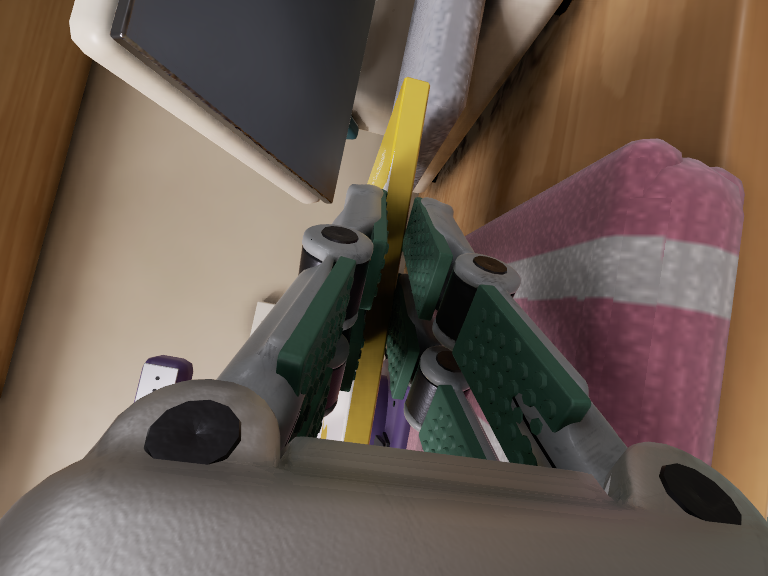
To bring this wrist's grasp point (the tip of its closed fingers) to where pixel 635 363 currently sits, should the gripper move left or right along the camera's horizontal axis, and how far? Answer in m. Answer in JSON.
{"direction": "right", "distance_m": 0.064}

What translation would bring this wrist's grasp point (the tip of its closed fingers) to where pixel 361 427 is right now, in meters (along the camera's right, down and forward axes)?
(-0.008, 0.051, 0.003)

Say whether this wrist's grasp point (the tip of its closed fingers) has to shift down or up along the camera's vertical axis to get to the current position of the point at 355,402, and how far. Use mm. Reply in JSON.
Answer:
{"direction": "down", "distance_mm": 42}

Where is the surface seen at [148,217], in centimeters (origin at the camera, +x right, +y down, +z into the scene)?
(-43.8, -13.1, 71.9)

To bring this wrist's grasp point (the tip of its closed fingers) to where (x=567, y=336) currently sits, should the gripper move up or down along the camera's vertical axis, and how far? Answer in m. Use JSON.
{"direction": "down", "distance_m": 0.018}

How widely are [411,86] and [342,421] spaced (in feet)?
0.406

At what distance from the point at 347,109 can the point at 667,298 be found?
43.4cm

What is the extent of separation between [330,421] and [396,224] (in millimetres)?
113

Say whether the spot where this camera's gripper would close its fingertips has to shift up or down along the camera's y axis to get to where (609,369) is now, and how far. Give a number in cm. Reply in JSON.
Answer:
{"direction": "down", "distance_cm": 2.5}

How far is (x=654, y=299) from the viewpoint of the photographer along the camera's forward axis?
100 millimetres

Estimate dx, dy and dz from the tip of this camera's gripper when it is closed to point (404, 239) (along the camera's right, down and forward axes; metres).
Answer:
(0.007, -0.015, 0.008)

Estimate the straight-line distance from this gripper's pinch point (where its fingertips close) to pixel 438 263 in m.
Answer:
0.037

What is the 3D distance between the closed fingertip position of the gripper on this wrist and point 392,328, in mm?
17

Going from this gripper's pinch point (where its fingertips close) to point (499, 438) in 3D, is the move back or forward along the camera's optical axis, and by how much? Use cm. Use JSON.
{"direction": "back", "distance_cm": 5.7}

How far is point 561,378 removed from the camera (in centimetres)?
6.0

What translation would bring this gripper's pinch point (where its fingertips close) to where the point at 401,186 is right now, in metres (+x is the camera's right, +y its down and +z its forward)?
(0.006, -0.034, 0.010)

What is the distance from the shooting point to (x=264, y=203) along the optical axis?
2.446 ft

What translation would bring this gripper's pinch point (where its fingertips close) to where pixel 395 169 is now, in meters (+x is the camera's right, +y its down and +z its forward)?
(0.003, -0.040, 0.010)

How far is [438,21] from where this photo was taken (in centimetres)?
22.4

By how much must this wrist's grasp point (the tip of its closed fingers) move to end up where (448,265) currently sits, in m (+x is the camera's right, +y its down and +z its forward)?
(0.015, -0.003, -0.034)
